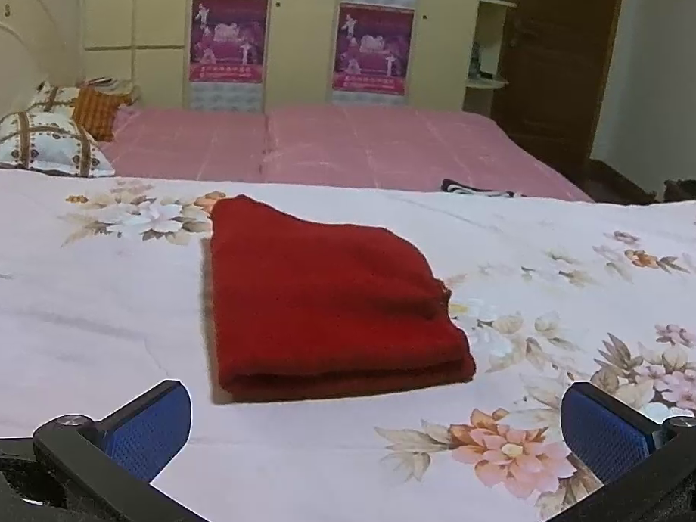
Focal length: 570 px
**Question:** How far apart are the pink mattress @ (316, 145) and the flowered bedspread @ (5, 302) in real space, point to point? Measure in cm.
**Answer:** 140.6

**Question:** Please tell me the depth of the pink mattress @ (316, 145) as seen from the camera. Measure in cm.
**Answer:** 181.8

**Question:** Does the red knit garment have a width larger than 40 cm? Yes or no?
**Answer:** No

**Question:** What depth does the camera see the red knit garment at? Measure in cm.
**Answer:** 47.3

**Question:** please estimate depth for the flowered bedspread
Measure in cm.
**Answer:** 48.3

